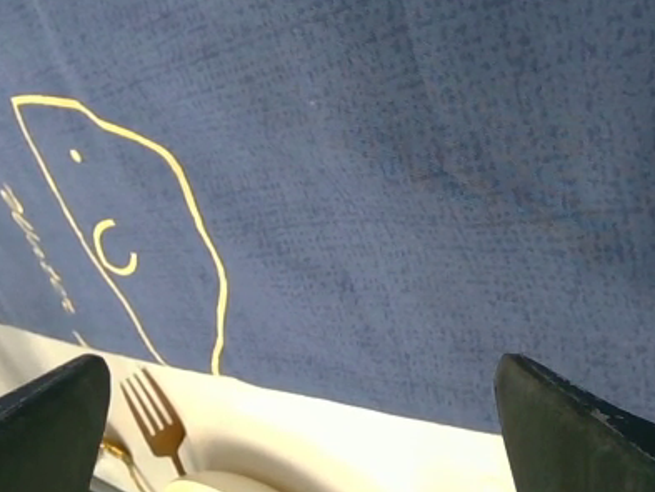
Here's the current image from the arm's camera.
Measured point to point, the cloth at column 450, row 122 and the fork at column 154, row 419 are 308 mm apart.
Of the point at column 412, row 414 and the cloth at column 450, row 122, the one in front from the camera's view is the cloth at column 450, row 122.
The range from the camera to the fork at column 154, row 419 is 402 mm.
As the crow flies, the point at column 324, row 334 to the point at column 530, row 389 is 127 mm.
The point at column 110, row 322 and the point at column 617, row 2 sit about 310 mm from each other.
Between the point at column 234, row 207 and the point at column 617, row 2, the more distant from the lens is the point at column 234, row 207.
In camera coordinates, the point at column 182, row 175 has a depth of 248 mm.
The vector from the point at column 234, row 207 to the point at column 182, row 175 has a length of 26 mm.
